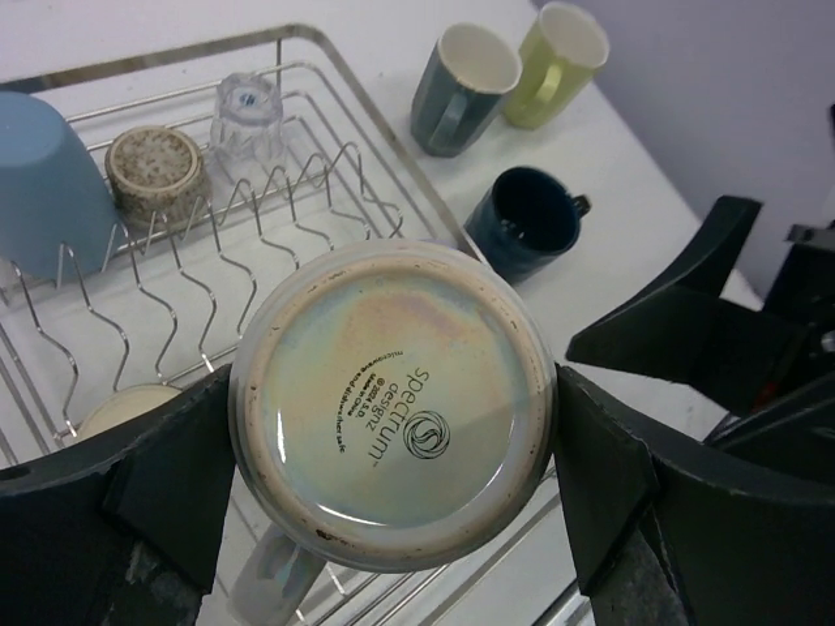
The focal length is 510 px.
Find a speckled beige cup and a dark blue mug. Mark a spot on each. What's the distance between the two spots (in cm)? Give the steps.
Speckled beige cup: pixel (154, 168), depth ≈ 36.3 cm
Dark blue mug: pixel (523, 224), depth ≈ 51.6 cm
Offset across the image ≈ 29.5 cm
Depth offset = 51.6 − 36.3 = 15.3 cm
Total distance = √(offset across the image² + depth offset²) = √(29.5² + 15.3²) = 33.2 cm
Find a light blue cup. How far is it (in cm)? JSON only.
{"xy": [56, 201], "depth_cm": 29.5}
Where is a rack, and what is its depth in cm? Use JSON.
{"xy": [163, 313], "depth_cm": 39.2}
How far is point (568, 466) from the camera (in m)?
0.126
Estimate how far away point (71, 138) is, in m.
0.290
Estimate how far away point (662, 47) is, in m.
0.642
